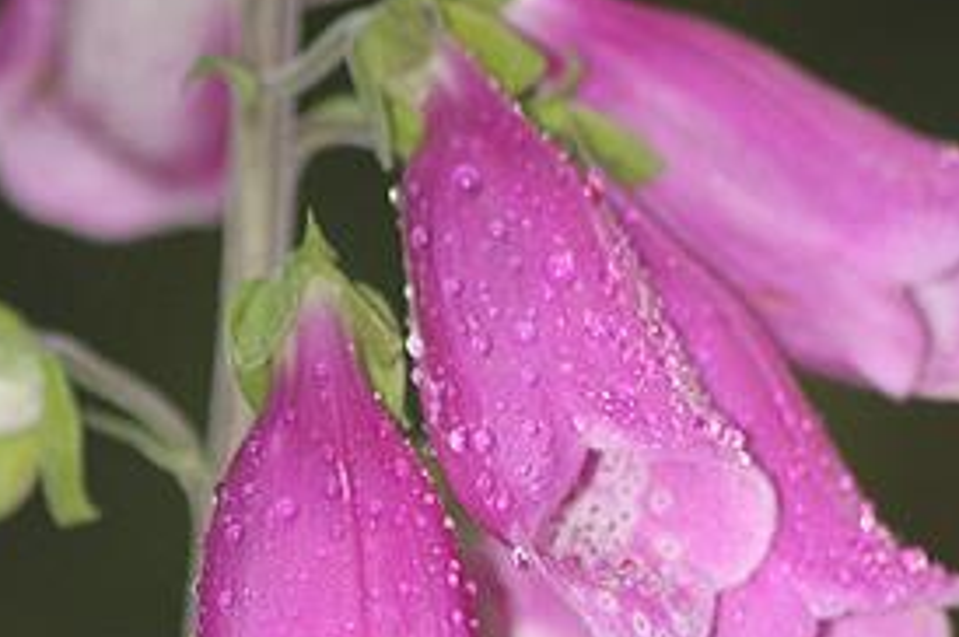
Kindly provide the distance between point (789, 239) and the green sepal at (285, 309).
About 4.2 cm.
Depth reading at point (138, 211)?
About 34.2 cm.
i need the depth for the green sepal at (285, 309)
About 30.2 cm.
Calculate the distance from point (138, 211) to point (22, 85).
About 1.2 cm.
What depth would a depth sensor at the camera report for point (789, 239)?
About 32.6 cm.
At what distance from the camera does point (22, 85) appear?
About 34.2 cm.
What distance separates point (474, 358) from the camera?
About 30.1 cm.
